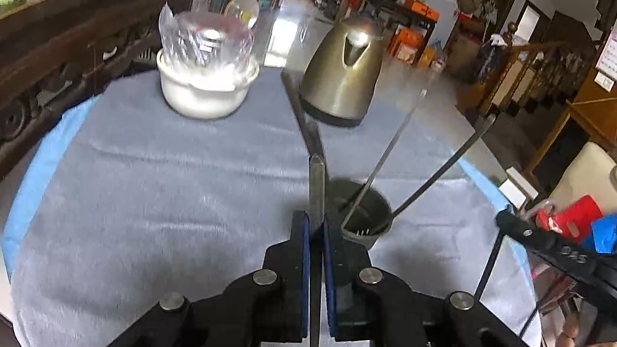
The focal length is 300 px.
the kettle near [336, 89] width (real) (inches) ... 5.4
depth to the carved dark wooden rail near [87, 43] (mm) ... 377
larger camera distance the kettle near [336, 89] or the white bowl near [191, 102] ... kettle
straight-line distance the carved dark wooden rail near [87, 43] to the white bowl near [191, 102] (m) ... 0.227
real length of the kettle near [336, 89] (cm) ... 22.5
